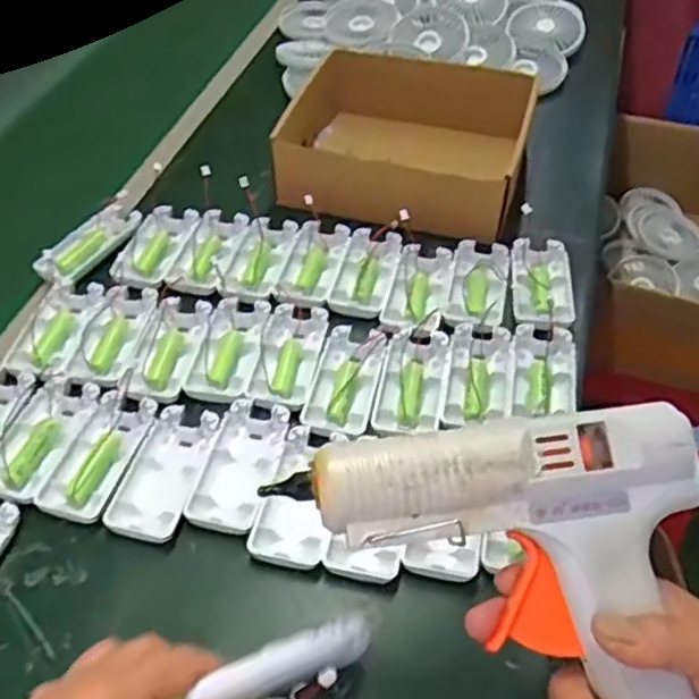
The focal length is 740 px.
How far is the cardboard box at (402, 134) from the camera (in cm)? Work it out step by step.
Opposite edges: (274, 127), (519, 170)
Real size ≈ 22.8 cm
Size in the image = √((519 − 274)² + (170 − 127)²) = 249 px
Depth = focal length × real size ÷ size in the image = 740 × 22.8 ÷ 249 = 67.8 cm
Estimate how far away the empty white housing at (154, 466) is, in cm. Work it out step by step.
Opposite edges: (183, 406), (125, 537)
Real size ≈ 9.3 cm
Size in the image = √((183 − 125)² + (537 − 406)²) = 143 px
Depth = focal length × real size ÷ size in the image = 740 × 9.3 ÷ 143 = 48.1 cm
